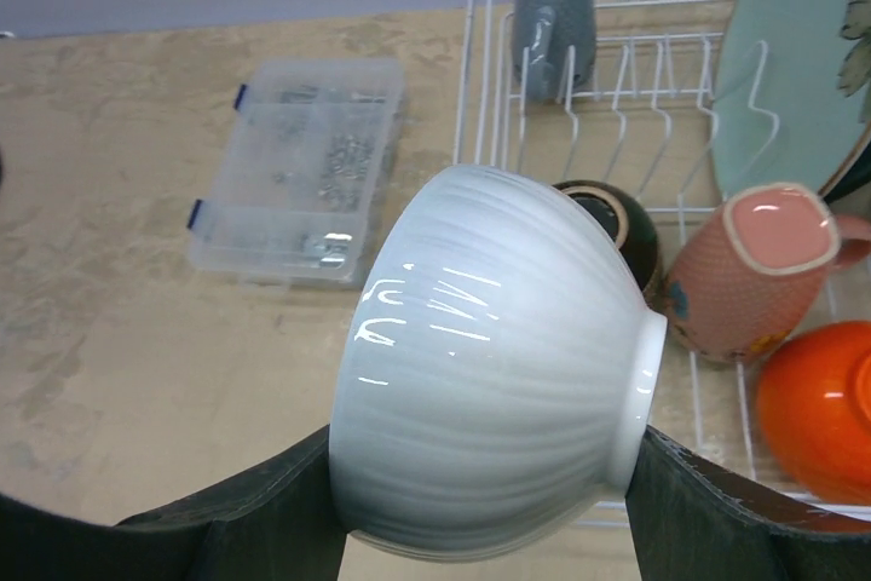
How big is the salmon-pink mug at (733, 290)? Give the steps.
Physical span ≈ 11.3 cm
Edge pixels: (682, 341), (823, 202)
Span in the image = √((823 - 682)² + (341 - 202)²) = 198 px
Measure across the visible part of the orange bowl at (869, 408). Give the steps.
Physical span ≈ 9.5 cm
Edge pixels: (870, 322), (870, 504)
Span in the image = 504 - 322 = 182 px
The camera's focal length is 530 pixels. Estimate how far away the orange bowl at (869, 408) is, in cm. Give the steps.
Depth = focal length × physical span / span in the image = 530 × 9.5 / 182 = 27.7 cm
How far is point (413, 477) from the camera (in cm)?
10.9
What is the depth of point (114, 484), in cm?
38.3
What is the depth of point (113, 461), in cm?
38.9
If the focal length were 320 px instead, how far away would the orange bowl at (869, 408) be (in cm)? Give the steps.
Depth = focal length × physical span / span in the image = 320 × 9.5 / 182 = 16.7 cm
